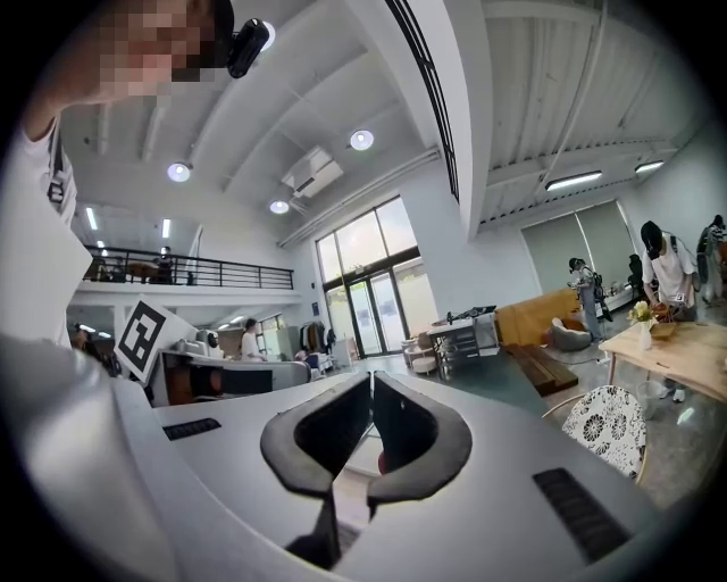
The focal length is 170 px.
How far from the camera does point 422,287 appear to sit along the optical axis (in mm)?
4079

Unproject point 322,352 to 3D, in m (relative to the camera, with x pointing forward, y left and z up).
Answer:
(4.542, 1.318, -1.776)

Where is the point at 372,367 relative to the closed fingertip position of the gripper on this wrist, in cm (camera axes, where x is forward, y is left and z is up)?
(366.3, -7.2, -176.2)

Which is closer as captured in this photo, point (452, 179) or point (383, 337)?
point (452, 179)

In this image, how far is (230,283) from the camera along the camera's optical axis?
4006mm

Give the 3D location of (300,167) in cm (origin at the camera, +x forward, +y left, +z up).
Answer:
(354.0, 169.2, 299.8)

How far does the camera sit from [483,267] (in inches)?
125.63

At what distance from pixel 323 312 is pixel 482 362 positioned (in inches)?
170.12

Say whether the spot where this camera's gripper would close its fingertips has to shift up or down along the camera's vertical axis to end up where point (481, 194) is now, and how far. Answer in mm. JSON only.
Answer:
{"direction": "up", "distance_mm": 1197}

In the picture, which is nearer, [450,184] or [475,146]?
[475,146]

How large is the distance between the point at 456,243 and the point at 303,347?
4887 millimetres

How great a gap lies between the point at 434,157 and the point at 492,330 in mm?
4110

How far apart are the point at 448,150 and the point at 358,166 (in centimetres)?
300.5

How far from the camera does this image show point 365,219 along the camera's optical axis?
16.180 ft

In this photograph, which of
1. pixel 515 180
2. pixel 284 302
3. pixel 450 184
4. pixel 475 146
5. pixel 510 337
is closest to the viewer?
pixel 475 146

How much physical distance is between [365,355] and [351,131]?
19.178ft

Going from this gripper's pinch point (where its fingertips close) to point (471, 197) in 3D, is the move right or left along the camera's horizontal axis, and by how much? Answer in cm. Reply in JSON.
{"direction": "right", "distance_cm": 125.1}

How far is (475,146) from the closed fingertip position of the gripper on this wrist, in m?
1.734

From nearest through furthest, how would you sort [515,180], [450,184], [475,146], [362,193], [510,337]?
[475,146] < [515,180] < [510,337] < [450,184] < [362,193]

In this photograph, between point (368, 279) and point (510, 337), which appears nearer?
point (510, 337)

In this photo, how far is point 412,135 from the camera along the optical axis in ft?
11.590

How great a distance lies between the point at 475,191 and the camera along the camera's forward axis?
163.2 cm

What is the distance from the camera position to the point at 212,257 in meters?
3.674

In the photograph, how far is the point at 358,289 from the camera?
494.0 cm

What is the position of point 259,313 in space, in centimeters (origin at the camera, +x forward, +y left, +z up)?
(683.7, 487.1, -105.6)

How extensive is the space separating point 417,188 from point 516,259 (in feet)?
9.425

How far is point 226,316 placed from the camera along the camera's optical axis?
17.666ft
